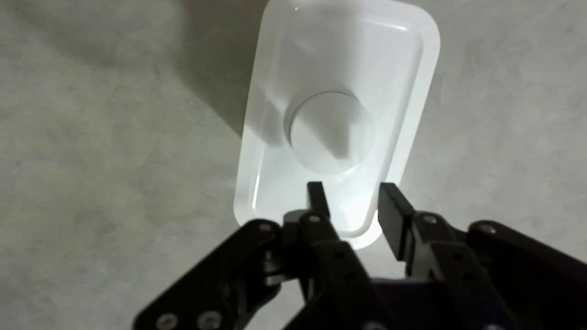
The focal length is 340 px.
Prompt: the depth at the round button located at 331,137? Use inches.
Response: 8.1 in

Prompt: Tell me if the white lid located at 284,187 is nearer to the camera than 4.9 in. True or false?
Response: false

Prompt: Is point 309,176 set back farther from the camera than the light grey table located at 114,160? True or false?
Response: false

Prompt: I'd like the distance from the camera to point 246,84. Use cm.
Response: 35.3 cm

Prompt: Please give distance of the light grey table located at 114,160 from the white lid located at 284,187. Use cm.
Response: 24.8 cm

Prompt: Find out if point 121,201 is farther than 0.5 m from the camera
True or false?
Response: false

